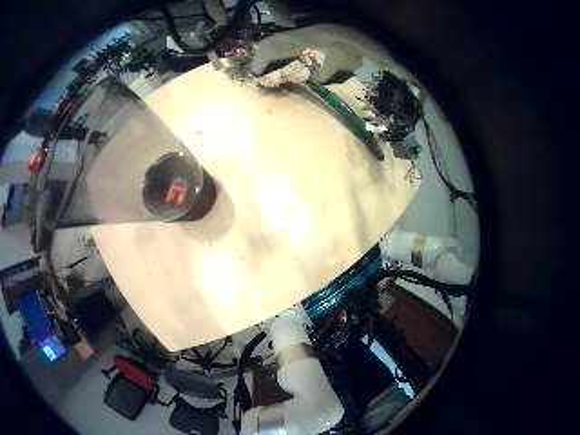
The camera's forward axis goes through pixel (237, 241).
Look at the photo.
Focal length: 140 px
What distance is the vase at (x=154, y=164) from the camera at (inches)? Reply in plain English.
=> The vase at (x=154, y=164) sits about 3.4 inches away.
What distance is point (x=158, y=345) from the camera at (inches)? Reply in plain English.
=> Point (x=158, y=345) sits about 48.3 inches away.
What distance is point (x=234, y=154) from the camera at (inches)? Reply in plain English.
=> Point (x=234, y=154) sits about 10.2 inches away.
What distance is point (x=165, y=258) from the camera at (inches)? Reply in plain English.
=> Point (x=165, y=258) sits about 11.8 inches away.
